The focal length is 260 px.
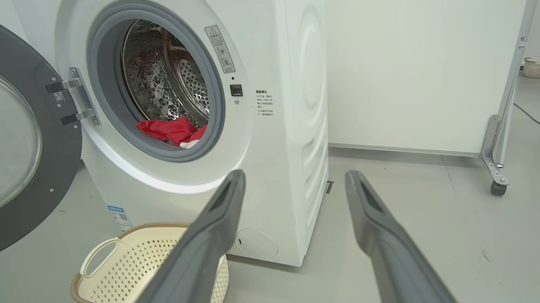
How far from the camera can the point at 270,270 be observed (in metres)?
0.651

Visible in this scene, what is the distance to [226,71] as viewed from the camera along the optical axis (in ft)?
1.549

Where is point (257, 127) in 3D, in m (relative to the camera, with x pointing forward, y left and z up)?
(0.478, 0.025, 0.046)

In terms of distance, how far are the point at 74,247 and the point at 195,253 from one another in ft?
3.310

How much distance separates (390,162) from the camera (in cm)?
108.7

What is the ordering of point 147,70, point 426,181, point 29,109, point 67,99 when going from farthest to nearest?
1. point 426,181
2. point 147,70
3. point 67,99
4. point 29,109

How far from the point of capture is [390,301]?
0.064m

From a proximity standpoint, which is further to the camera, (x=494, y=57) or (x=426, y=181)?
(x=426, y=181)

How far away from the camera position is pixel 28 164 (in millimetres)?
519

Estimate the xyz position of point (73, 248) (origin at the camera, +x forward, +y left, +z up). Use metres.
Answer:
(0.816, 0.630, -0.311)

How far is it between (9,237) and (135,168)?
272mm

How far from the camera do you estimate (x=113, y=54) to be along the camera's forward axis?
1.984 feet

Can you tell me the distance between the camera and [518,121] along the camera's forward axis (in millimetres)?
1315

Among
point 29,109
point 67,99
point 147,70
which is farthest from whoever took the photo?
point 147,70

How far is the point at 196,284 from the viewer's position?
6.5 cm

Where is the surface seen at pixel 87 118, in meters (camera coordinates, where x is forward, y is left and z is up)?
(0.632, 0.433, 0.078)

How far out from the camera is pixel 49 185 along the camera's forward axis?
1.810ft

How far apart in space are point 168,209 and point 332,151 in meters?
0.809

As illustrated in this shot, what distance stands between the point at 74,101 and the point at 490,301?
1.027 metres

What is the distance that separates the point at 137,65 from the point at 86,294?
54.7 cm

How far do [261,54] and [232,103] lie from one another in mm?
113

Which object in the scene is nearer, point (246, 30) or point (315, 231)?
point (246, 30)

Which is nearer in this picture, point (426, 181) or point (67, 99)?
point (67, 99)
